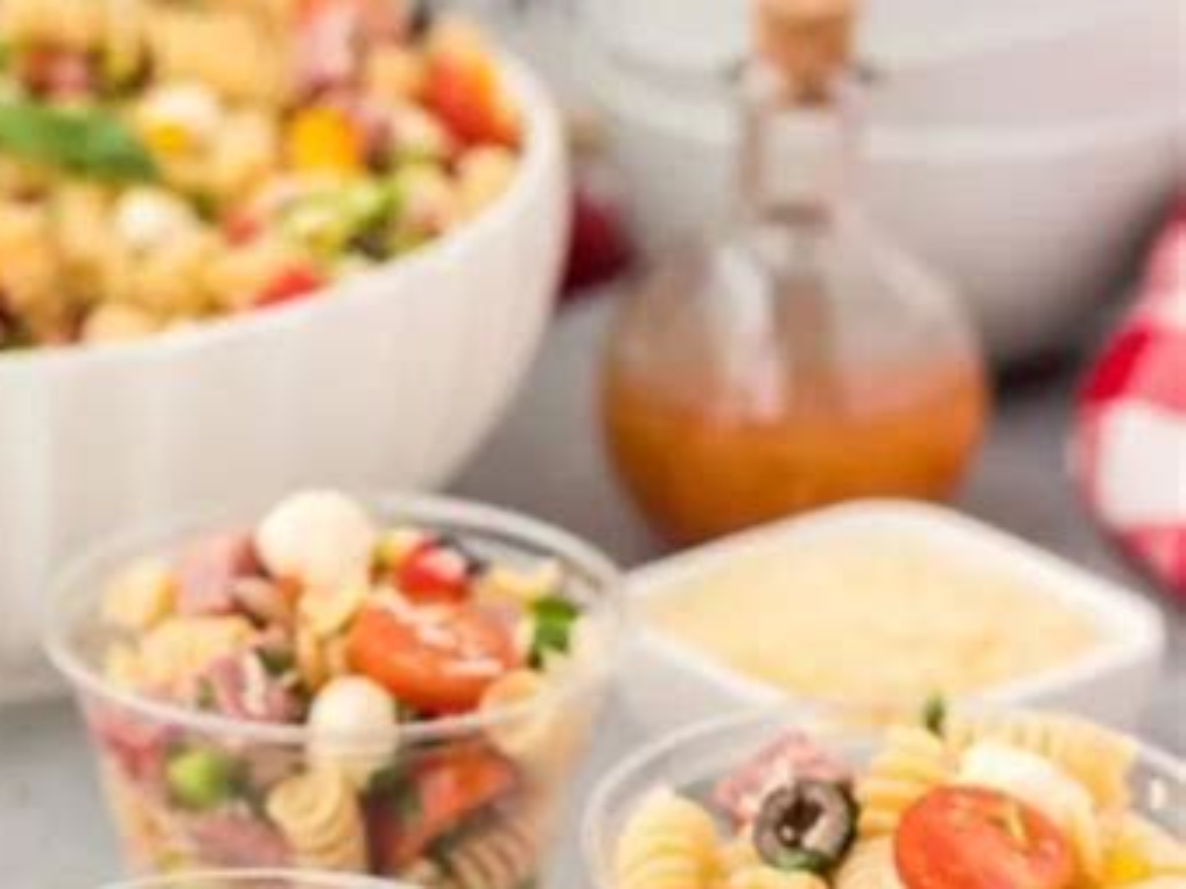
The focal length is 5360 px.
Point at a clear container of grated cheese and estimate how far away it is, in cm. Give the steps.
Position in the image: (886, 621)
Endpoints: (634, 621), (1159, 621)
Size in the image = 1159 - 634 = 525 px
Real size ~ 8.8 cm
Depth = focal length * real size / size in the image = 5360 * 8.8 / 525 = 89.8 cm
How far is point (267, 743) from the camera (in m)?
0.800
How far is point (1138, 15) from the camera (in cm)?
102.6
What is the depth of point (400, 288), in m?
0.899
